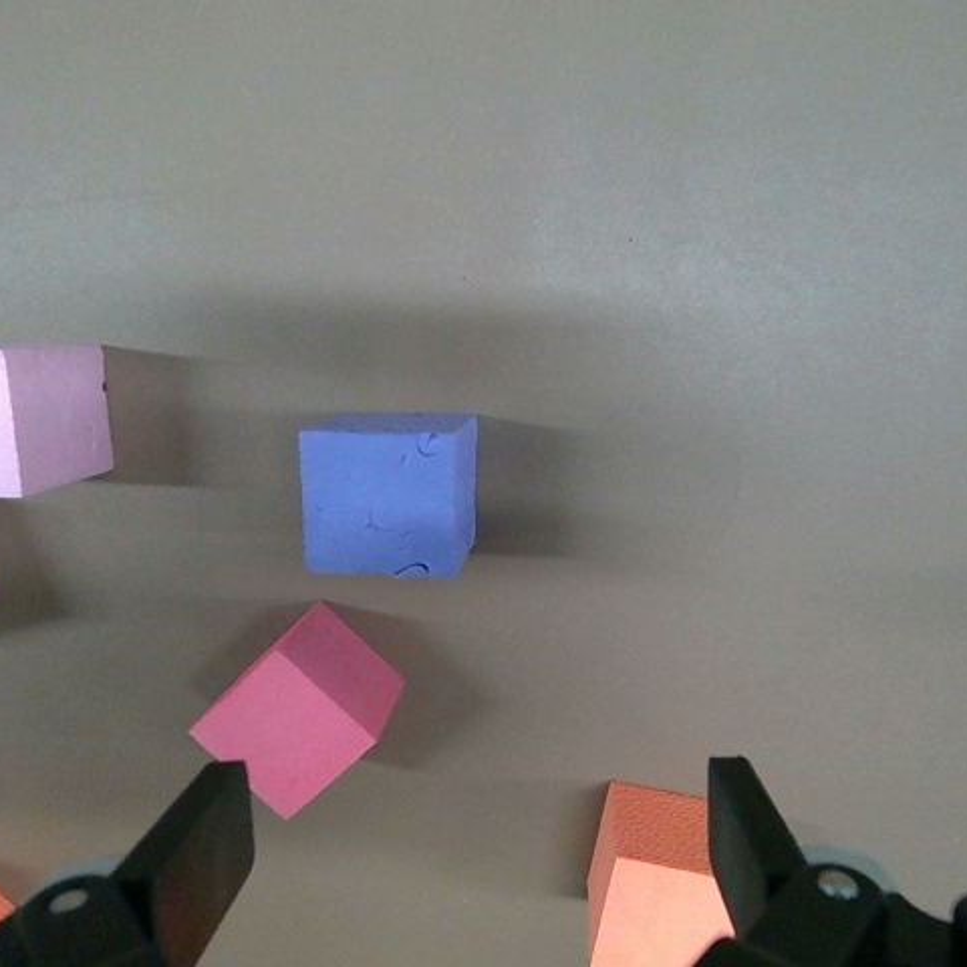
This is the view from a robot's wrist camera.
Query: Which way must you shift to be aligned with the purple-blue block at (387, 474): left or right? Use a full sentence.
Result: To bring the tool in line with the purple-blue block at (387, 474), nudge it left.
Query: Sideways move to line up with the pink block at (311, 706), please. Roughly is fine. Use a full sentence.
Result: Lining my fingers up with the pink block at (311, 706) takes a sideways move of 8cm to the left.
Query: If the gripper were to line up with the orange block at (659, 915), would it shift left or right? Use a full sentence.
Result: Aligning the TCP with the orange block at (659, 915) requires a shift to the right.
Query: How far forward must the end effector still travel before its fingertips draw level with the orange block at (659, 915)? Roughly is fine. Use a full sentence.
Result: In the pointing direction, the distance still to close between the jaws and the orange block at (659, 915) is 16cm.
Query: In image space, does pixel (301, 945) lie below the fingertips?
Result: Yes.
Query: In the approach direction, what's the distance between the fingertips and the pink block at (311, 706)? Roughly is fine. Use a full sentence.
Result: For the fingertips to be even with the pink block at (311, 706), the arm must advance 16cm.
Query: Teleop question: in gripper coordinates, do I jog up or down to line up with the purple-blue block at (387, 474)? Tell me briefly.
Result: Move the gripper up.
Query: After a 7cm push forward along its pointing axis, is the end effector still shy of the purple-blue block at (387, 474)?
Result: yes
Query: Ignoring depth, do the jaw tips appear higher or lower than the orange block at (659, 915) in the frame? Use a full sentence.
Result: The jaw tips are higher in the frame.
